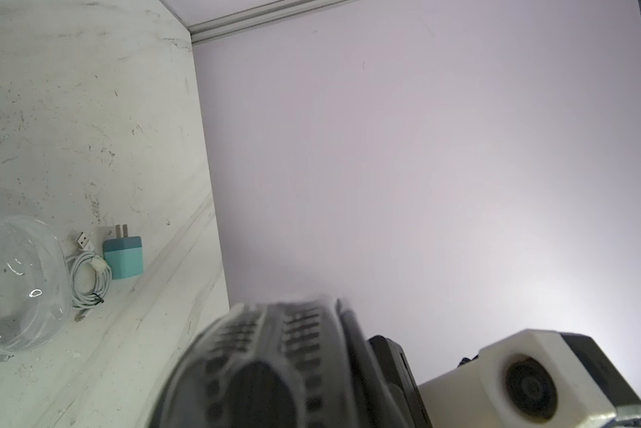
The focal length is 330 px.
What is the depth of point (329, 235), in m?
0.771
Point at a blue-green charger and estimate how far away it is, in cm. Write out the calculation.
Pixel: (123, 257)
Edge pixels: (119, 225), (125, 278)
Apparent size = sqrt((125 - 119)^2 + (278 - 225)^2) = 53 px
Physical size ≈ 6.5 cm
Distance from the camera = focal length * physical size / apparent size = 330 * 6.5 / 53 = 40.5 cm
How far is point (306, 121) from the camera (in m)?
0.781
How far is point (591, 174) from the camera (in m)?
0.682
